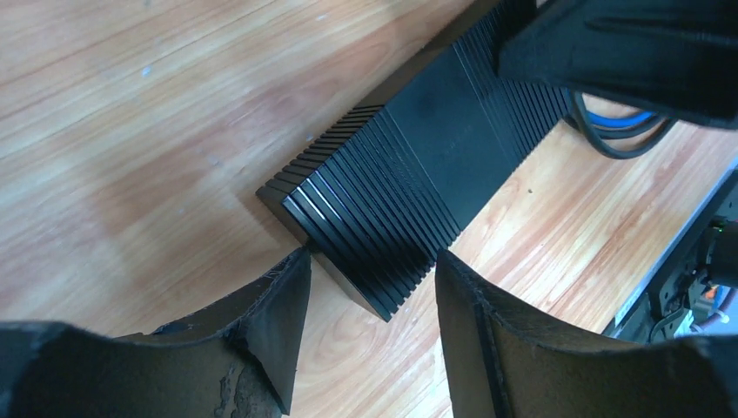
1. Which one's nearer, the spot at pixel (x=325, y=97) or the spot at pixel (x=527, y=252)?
the spot at pixel (x=325, y=97)
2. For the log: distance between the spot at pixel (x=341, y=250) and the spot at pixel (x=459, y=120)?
7 cm
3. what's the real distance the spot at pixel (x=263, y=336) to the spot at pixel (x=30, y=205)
8 cm
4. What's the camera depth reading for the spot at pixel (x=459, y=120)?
15 cm
